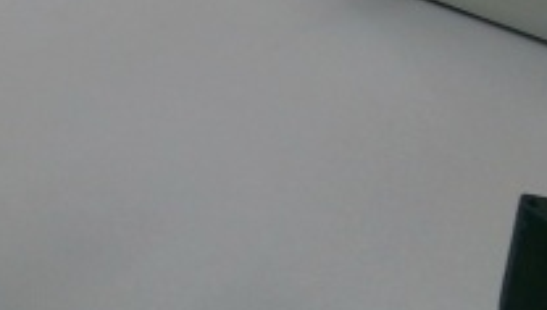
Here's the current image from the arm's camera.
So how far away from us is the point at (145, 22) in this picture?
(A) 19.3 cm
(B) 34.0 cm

B

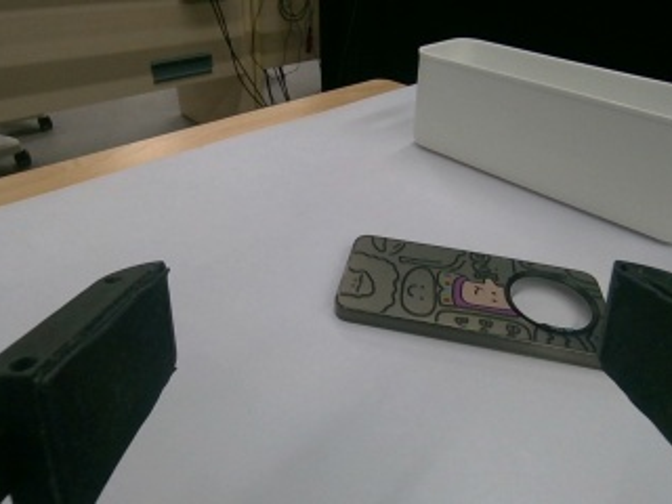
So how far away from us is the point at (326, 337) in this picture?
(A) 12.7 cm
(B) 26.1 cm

B

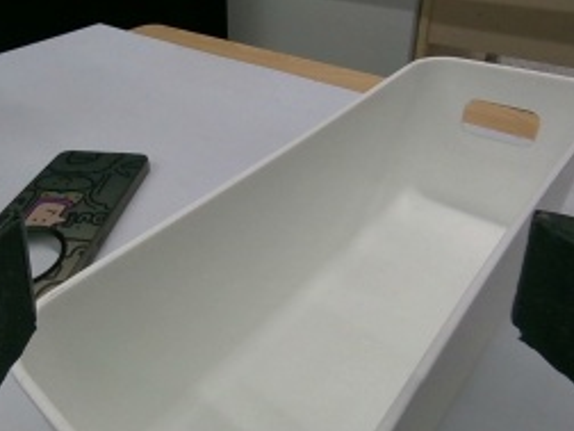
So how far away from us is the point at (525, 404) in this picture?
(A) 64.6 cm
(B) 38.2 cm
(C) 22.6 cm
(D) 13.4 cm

C

